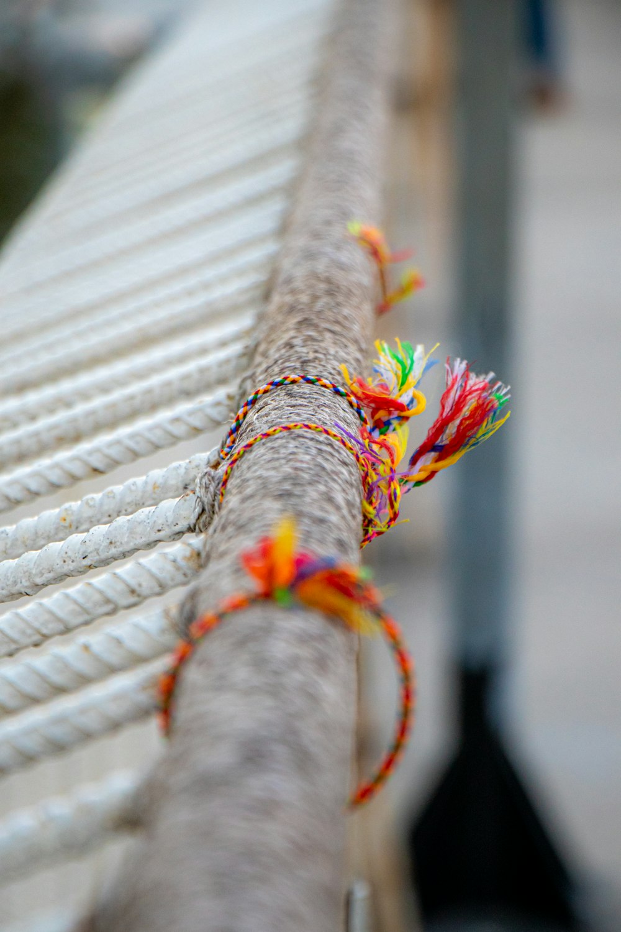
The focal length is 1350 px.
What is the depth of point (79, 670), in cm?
58.9
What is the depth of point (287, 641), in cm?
52.6
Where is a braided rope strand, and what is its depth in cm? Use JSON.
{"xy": [277, 384], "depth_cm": 62.6}
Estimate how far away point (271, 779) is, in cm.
49.9
